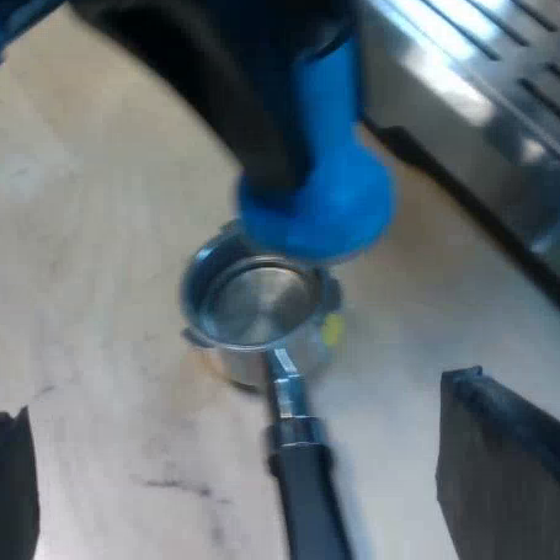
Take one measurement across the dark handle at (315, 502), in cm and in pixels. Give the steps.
Actual size ≈ 1.8 cm
Edge pixels: (283, 509), (336, 498)
Size in the image = √((336 - 283)² + (509 - 498)²) = 54 px
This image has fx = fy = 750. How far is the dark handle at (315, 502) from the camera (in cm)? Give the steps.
Depth = focal length · actual size / size in the image = 750 · 1.8 / 54 = 25.0 cm
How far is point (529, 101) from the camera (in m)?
0.300
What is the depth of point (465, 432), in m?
0.098
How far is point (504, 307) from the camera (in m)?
0.315
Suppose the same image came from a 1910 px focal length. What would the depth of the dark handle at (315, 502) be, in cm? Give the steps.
Depth = focal length · actual size / size in the image = 1910 · 1.8 / 54 = 63.7 cm
